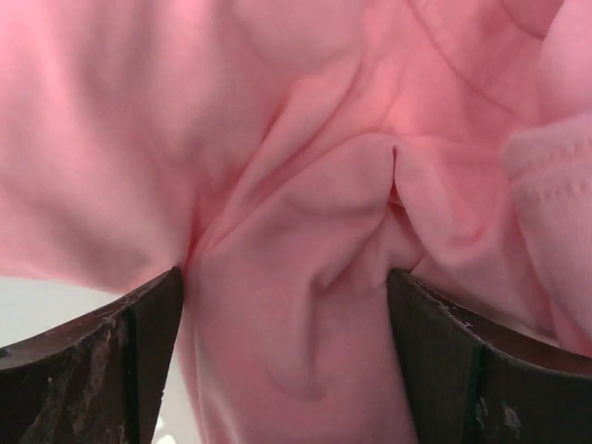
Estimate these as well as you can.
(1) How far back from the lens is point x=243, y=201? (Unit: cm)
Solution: 14.1 centimeters.
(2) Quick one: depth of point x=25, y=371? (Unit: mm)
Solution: 62 millimeters.
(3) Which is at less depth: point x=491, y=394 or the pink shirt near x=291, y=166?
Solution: Point x=491, y=394.
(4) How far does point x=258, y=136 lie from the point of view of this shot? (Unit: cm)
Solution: 14.1 centimeters.
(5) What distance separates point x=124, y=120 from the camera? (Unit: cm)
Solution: 12.9 centimeters.
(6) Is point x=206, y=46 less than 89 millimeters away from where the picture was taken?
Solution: No.
